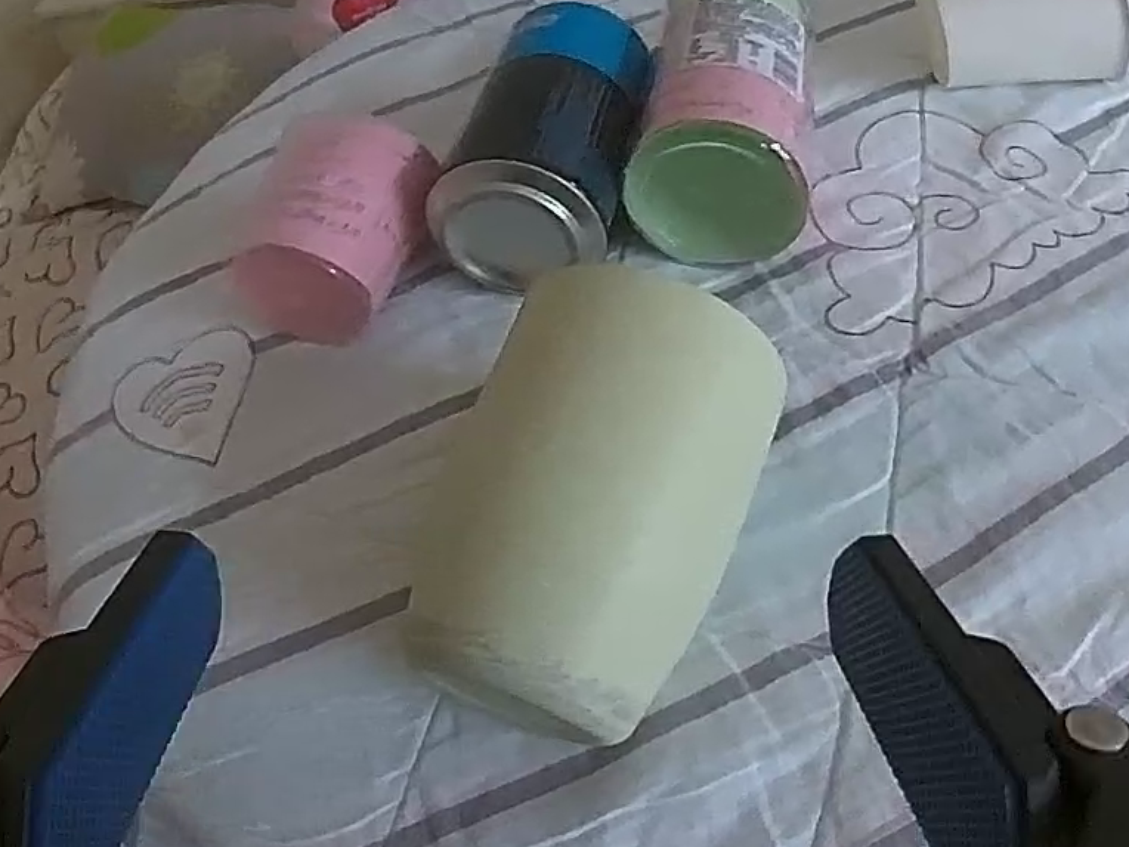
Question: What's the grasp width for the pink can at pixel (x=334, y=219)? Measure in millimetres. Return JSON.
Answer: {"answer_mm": 61}

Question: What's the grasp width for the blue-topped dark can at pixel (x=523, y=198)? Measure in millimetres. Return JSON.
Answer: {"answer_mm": 58}

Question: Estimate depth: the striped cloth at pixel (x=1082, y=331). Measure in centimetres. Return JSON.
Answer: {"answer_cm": 26.4}

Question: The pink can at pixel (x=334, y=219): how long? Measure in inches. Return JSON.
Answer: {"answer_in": 3.4}

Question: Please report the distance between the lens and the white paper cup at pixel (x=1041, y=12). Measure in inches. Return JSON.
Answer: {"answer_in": 12.7}

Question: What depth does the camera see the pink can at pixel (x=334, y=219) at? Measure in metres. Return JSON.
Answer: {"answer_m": 0.310}

